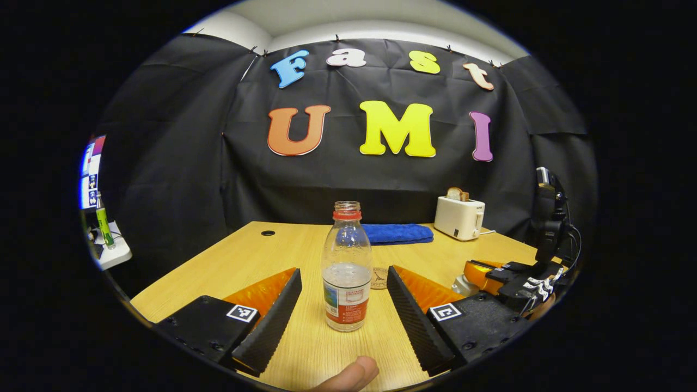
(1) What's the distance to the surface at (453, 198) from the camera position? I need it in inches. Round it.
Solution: The surface at (453, 198) sits about 25 in away.
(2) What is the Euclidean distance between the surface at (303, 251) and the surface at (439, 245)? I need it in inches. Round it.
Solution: Approximately 18 in.
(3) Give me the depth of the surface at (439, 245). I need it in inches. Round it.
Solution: Estimated at 20 in.
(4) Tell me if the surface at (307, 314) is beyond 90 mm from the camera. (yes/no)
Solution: Yes.
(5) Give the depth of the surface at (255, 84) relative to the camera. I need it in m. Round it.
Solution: Maybe 0.66 m.
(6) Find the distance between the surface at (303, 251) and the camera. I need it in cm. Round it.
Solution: I'd say 47 cm.
